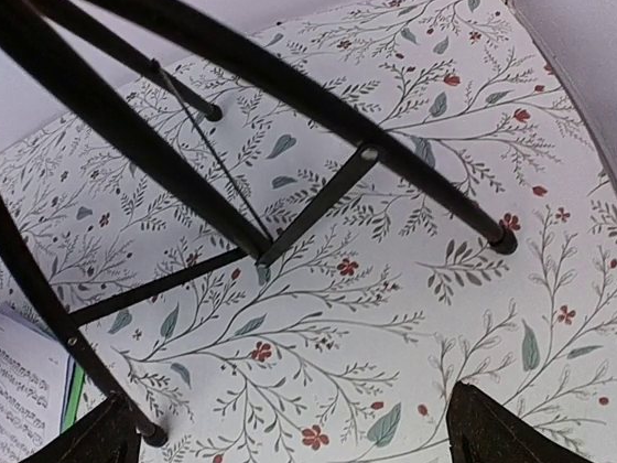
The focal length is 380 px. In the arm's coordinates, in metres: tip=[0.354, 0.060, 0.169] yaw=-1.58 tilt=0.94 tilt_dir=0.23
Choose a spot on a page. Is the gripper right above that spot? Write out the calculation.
Page: at (18, 408)
Where the gripper would land: (368, 400)
Error right in the image ≈ -0.397 m
Error up in the image ≈ -0.038 m
Image right, in the arm's axes = (cos(yaw), sin(yaw)) = (cos(-1.58), sin(-1.58)) = (-0.009, -1.000)
Image up, in the arm's axes = (-sin(yaw), cos(yaw)) = (1.000, -0.009)
Move = error right * image right + error up * image up = -0.397 * (-0.009, -1.000) + (-0.038) * (1.000, -0.009) = (-0.034, 0.397) m
Target = tip + move = (0.354, 0.060) + (-0.034, 0.397) = (0.320, 0.457) m
Length of the move = sqrt((-0.034)^2 + 0.397^2) = 0.398 m
Lined up (within 0.02 m)? 0.398 >= 0.02, so no
